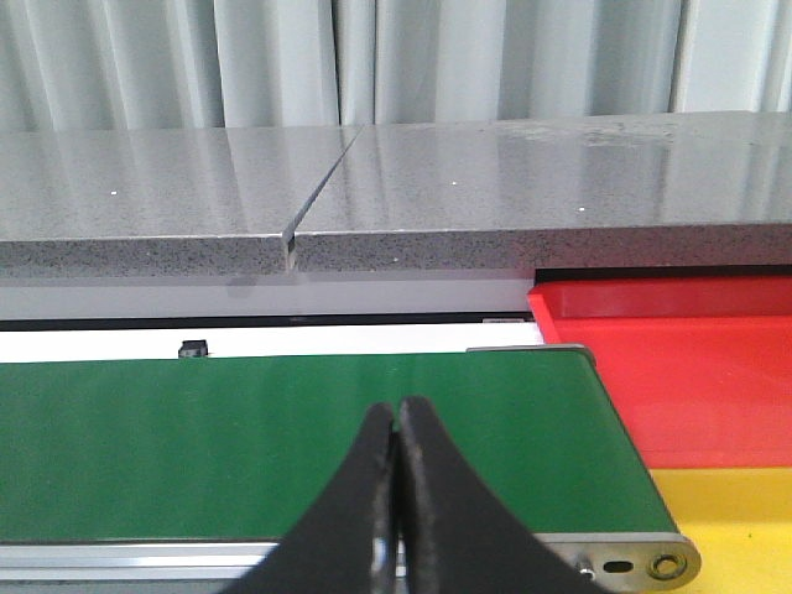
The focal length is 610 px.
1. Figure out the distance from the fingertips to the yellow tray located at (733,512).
30.3 centimeters
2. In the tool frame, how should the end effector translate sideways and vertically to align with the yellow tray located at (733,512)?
right by 18.3 centimeters; down by 16.6 centimeters
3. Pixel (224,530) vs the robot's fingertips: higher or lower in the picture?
lower
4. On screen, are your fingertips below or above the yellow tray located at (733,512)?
above
